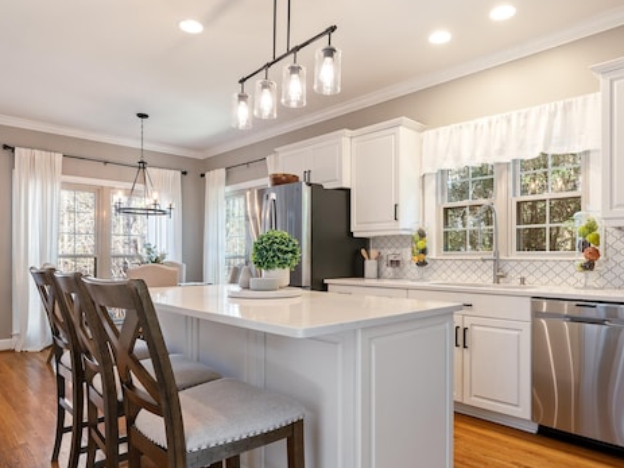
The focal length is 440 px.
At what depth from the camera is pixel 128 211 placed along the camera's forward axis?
497cm

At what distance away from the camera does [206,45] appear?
135 inches

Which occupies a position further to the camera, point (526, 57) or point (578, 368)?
point (526, 57)

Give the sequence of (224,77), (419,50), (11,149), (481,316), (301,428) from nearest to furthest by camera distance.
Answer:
(301,428), (481,316), (419,50), (224,77), (11,149)

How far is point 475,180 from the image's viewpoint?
3.68 m

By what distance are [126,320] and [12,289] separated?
492cm

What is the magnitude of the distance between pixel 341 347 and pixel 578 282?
7.50 feet

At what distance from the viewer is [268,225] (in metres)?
4.31

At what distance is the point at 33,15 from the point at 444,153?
10.3 ft

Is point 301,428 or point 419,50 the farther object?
point 419,50

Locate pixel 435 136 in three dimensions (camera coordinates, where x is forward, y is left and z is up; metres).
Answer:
(3.80, -1.08, 0.84)

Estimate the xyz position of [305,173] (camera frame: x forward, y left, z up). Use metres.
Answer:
(4.60, 0.06, 0.63)

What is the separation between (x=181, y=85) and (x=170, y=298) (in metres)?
2.75

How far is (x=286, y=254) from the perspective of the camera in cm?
223

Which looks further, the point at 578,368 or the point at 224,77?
the point at 224,77

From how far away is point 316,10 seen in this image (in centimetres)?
290

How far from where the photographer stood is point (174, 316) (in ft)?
8.73

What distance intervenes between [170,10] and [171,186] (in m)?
3.79

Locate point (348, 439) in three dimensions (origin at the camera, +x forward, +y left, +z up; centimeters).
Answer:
(151, -13, -72)

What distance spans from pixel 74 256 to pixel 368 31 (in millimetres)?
4691

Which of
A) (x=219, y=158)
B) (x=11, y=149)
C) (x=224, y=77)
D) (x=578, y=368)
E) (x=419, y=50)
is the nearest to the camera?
(x=578, y=368)

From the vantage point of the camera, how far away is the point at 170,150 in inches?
260

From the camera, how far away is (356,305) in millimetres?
1869
